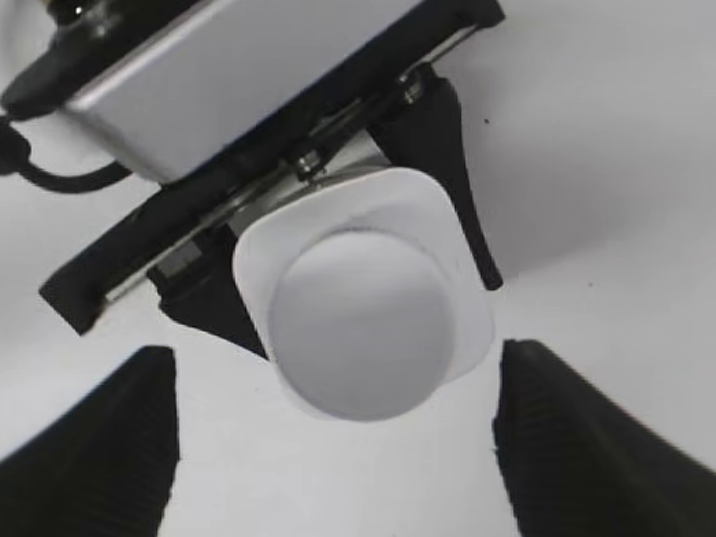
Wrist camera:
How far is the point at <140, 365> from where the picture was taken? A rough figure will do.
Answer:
Maybe 0.11 m.
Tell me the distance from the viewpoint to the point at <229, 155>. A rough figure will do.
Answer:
About 0.16 m from the camera.
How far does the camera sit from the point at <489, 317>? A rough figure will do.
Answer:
0.17 m or so.
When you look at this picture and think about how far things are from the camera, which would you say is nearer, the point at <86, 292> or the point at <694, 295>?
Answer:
The point at <86, 292> is closer.
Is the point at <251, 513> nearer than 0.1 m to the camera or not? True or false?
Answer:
false
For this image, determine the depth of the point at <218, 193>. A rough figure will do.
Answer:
It's 0.18 m away.
